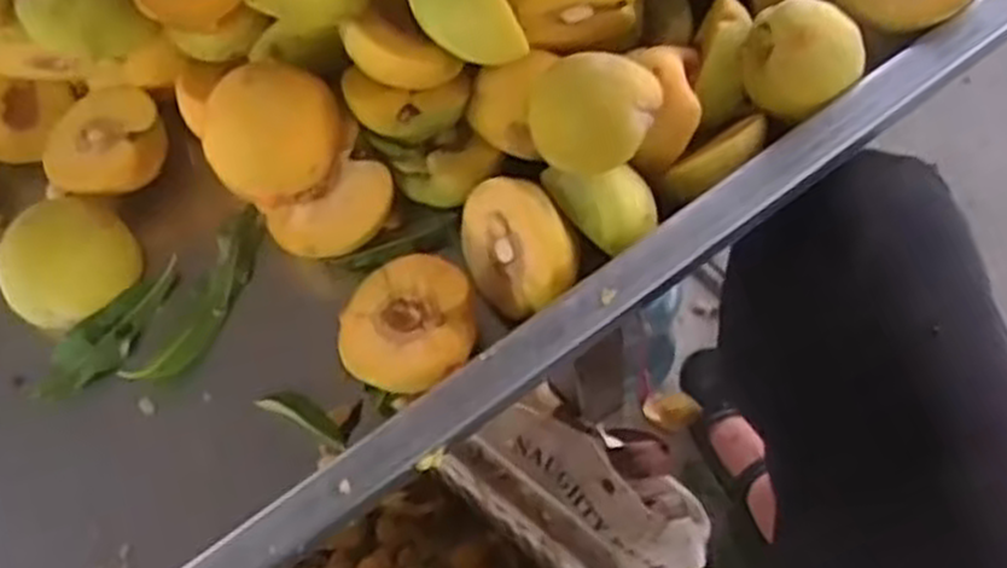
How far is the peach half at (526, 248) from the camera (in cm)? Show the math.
Opposite edges: (479, 184), (550, 303)
Actual size ≈ 6.4 cm
Apparent size = √((550 − 479)² + (303 − 184)²) = 139 px
Focal length ≈ 930 px
Depth = focal length × actual size ÷ apparent size = 930 × 6.4 ÷ 139 = 42.8 cm
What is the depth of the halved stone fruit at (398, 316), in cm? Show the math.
Opposite edges: (410, 254), (410, 395)
Actual size ≈ 6.4 cm
Apparent size = 395 − 254 = 141 px
Depth = focal length × actual size ÷ apparent size = 930 × 6.4 ÷ 141 = 42.2 cm
